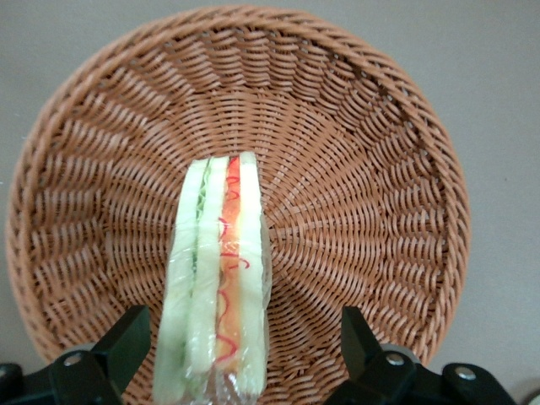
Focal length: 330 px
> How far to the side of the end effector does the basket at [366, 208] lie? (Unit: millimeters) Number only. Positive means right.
86
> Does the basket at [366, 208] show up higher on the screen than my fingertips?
yes
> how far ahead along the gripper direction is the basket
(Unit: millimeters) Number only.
99
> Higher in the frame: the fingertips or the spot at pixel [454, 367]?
the fingertips
